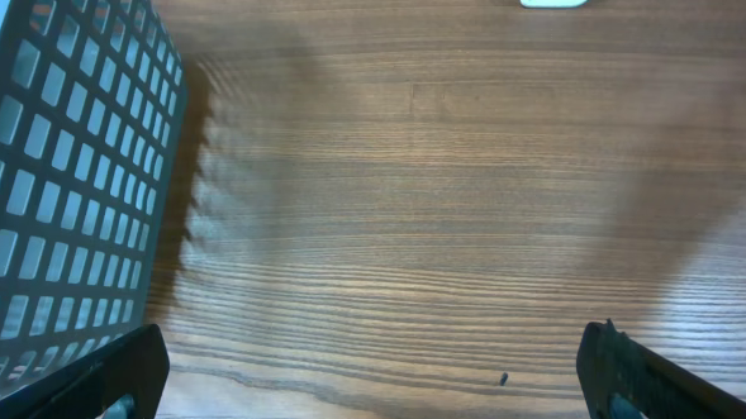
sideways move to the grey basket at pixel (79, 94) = 20.6 cm left.
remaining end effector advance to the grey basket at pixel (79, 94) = 21.6 cm.
